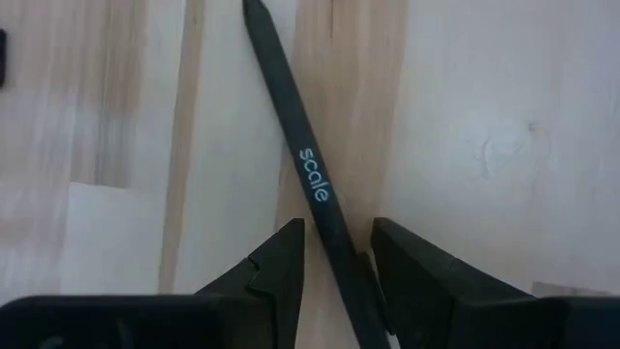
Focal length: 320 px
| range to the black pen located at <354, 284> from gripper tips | 1.9 centimeters. |
